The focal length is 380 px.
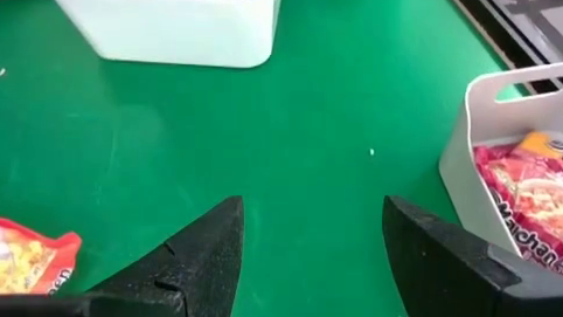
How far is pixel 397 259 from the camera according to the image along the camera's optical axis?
9.7cm

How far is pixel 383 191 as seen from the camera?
0.961 ft

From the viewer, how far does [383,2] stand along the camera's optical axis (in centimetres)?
40.6

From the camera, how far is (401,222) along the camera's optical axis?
0.09 meters

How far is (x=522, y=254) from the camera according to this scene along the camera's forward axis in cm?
21.6

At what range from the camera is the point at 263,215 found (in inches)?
11.21

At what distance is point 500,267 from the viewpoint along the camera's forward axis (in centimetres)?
6.6

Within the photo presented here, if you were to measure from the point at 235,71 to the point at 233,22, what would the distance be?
5.9 cm

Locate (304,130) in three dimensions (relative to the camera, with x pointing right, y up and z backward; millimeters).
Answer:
(19, 24, -323)

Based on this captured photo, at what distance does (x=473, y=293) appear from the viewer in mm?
66

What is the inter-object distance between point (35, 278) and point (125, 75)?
19.6 centimetres

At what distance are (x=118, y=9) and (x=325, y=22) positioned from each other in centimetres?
19.7

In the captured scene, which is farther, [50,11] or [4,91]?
[50,11]

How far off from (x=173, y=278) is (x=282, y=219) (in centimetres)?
22.3

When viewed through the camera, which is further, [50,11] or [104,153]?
[50,11]

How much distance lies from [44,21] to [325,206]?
353 millimetres

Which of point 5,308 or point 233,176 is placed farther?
point 233,176

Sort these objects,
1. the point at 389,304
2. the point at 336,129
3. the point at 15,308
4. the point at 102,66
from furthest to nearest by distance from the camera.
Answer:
1. the point at 102,66
2. the point at 336,129
3. the point at 389,304
4. the point at 15,308

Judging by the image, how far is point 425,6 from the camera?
40.2cm

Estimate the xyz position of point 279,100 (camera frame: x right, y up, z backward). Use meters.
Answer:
(-0.001, 0.052, -0.340)

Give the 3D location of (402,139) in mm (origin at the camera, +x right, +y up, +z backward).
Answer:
(100, 16, -316)

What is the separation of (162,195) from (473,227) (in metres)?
0.22

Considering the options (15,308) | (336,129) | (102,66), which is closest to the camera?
(15,308)
